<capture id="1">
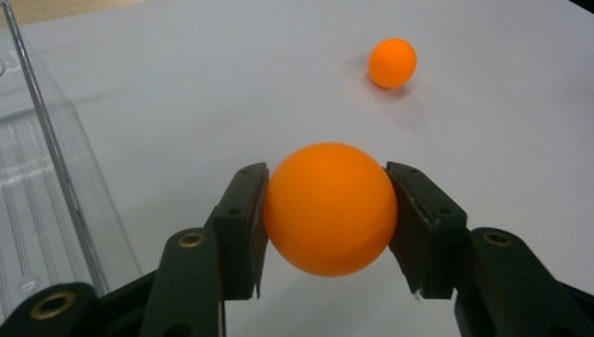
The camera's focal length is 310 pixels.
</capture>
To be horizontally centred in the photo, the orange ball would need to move left.
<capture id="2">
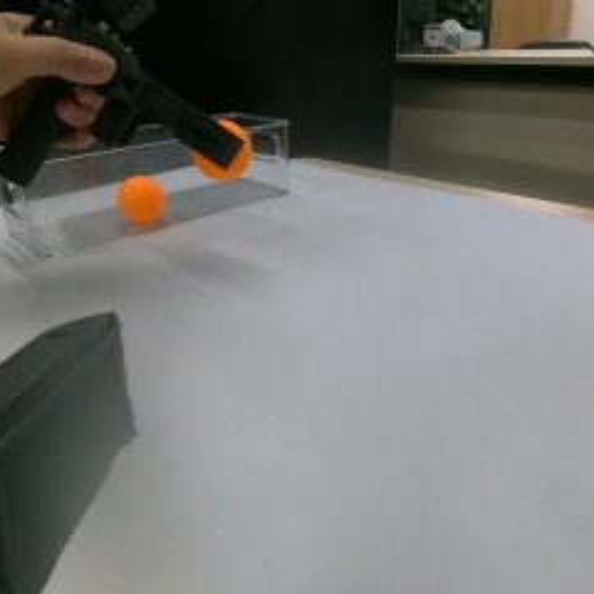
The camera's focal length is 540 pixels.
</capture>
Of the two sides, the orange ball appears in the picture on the left.
